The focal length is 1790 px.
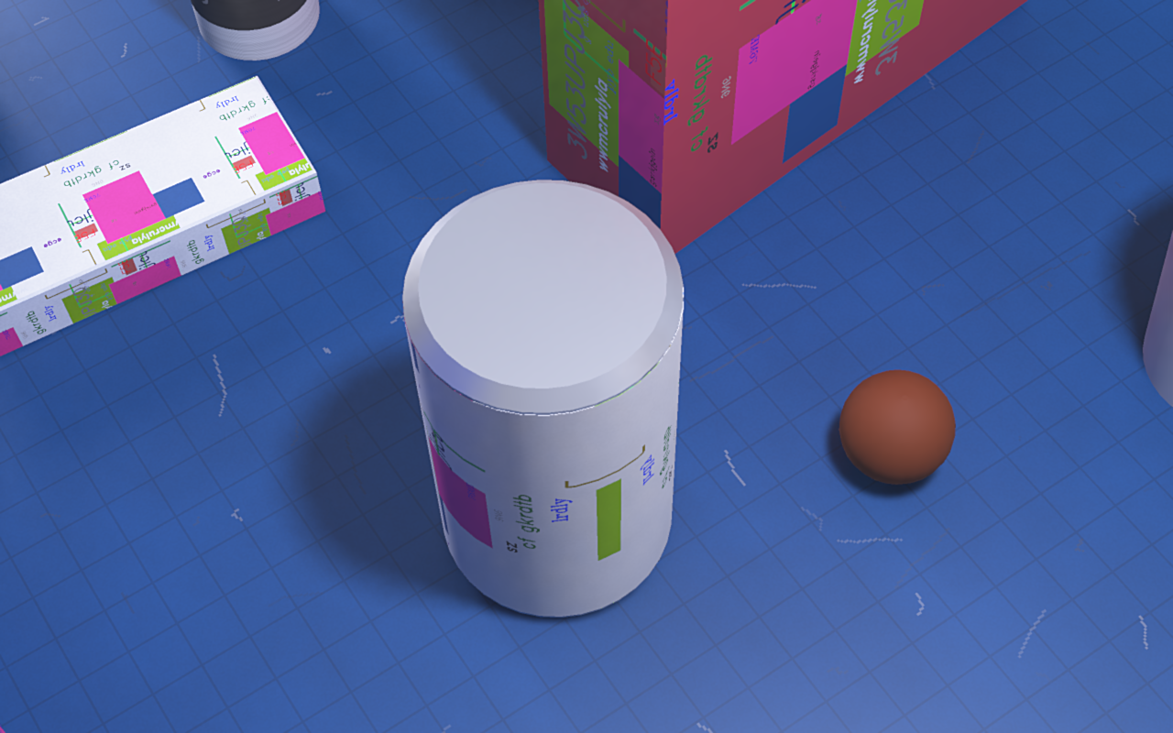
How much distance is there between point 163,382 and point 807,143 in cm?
21.8

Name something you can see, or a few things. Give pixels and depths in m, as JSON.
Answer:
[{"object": "can", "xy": [549, 390], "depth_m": 0.402}]

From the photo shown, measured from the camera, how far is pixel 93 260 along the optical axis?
545 millimetres

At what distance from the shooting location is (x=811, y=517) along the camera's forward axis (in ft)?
1.706

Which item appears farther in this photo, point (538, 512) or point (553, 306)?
point (538, 512)

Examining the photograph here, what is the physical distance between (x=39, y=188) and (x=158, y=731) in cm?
17.9

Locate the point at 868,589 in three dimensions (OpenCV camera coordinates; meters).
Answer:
(0.080, 0.063, 0.508)

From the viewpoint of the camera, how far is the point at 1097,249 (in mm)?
568

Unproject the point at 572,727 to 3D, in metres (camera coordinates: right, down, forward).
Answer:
(-0.004, 0.098, 0.488)

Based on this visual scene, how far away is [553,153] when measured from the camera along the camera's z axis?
1.909 ft

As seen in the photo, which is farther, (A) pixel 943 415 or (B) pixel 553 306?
(A) pixel 943 415

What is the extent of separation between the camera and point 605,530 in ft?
1.512

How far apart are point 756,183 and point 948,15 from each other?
0.284ft

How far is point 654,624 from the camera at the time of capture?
503 millimetres

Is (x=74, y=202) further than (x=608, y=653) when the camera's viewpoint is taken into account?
Yes

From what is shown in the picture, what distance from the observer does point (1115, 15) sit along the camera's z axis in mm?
620

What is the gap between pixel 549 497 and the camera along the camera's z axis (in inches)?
17.24

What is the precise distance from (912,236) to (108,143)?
258mm
